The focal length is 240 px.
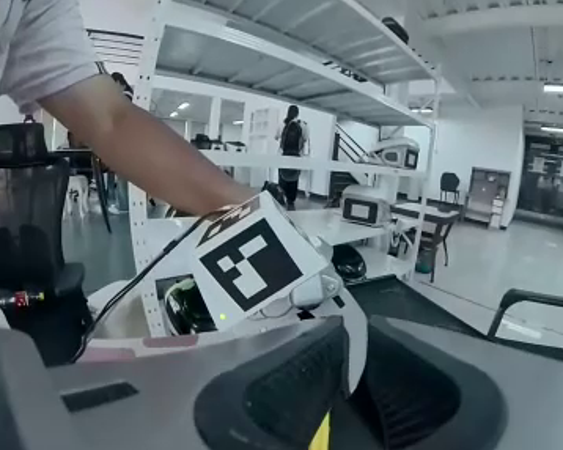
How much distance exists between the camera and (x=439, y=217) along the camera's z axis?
1.834 metres

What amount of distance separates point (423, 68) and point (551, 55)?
8.182ft

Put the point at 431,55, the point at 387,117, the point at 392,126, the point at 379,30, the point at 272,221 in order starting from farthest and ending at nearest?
the point at 431,55 > the point at 392,126 > the point at 387,117 > the point at 379,30 > the point at 272,221

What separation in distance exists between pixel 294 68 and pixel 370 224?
1043mm

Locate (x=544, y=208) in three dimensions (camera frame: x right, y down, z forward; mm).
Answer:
(6204, -233, 3441)

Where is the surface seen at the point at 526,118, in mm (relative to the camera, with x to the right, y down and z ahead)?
(5429, -2392, 3185)

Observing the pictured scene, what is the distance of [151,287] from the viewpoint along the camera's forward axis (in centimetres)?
72.9

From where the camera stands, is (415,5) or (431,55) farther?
(431,55)

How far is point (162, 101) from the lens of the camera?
21.510ft

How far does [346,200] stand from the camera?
5.181 feet

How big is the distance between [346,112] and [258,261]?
1876 mm

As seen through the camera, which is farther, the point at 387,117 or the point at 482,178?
the point at 482,178

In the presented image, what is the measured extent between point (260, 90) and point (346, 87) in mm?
617

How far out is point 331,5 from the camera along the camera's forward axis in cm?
90.6

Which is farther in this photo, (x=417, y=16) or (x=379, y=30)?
(x=417, y=16)

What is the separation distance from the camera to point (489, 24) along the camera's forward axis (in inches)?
49.76

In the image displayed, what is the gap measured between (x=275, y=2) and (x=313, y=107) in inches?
32.86

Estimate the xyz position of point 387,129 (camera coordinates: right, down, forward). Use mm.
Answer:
(1010, -939, 2032)

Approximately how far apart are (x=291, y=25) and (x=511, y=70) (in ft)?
12.197

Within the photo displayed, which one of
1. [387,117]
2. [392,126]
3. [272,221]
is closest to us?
[272,221]

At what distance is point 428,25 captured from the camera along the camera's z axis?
1.813 m

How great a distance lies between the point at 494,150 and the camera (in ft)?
11.563

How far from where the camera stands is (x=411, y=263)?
1963 millimetres
